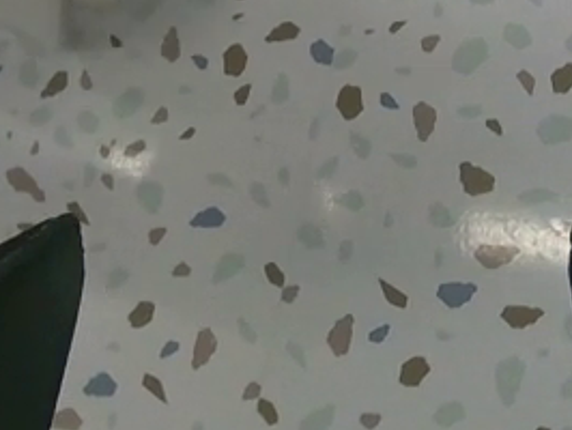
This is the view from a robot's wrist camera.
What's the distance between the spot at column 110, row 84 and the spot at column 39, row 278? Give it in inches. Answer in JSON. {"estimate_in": 15}
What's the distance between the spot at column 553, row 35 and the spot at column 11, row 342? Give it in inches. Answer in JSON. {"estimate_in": 14}
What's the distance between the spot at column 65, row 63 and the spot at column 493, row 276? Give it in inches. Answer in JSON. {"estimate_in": 11}
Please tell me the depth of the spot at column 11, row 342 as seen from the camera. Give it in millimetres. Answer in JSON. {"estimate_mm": 121}
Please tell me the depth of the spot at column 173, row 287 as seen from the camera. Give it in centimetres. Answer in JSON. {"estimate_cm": 45}
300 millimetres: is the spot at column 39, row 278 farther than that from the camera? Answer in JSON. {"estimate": false}
